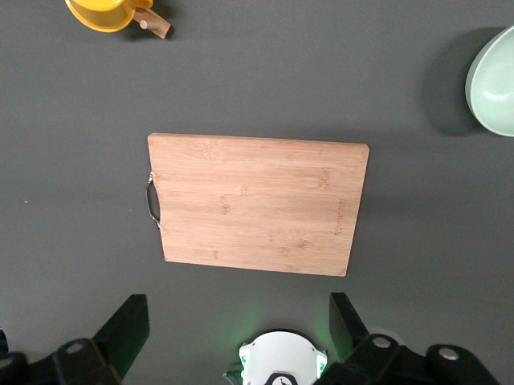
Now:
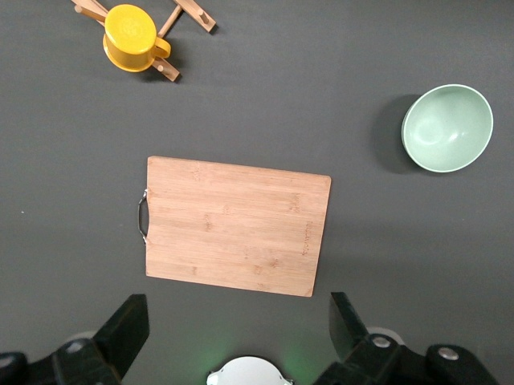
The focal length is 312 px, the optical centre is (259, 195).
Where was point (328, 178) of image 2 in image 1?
[366, 148]
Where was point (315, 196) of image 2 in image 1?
[349, 170]
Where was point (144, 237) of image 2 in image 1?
[158, 222]
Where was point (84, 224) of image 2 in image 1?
[92, 211]
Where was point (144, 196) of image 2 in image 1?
[151, 179]
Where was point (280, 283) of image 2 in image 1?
[310, 264]
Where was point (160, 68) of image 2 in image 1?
[143, 25]
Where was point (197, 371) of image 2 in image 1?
[229, 343]
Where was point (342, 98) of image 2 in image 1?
[386, 41]
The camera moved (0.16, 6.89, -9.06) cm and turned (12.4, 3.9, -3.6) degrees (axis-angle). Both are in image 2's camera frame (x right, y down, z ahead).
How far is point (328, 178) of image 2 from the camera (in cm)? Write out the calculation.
Same point in image 1: (366, 148)
Lens distortion: small
Without the rotation = (366, 148) rotated by (-12.4, -3.9, 3.6) degrees = (343, 222)
Parallax in y = 222 − 178 = 44 px
Pixels from centre = 222 − 195 = 27 px
Depth = (focal length × move down − pixels from centre × move ahead) / parallax = (312 × 6.89 − 27 × (-9.06)) / 44 = (2149.68 − (-244.62)) / 44 = 2394.3 / 44 = 54.4 cm
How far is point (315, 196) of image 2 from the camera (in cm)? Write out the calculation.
Same point in image 1: (349, 170)
Lens distortion: small
Without the rotation = (349, 170) rotated by (-12.4, -3.9, 3.6) degrees = (326, 243)
Parallax in y = 243 − 196 = 47 px
Pixels from centre = 243 − 195 = 48 px
Depth = (focal length × move down − pixels from centre × move ahead) / parallax = (312 × 6.89 − 48 × (-9.06)) / 47 = (2149.68 − (-434.88)) / 47 = 2584.56 / 47 = 55.0 cm
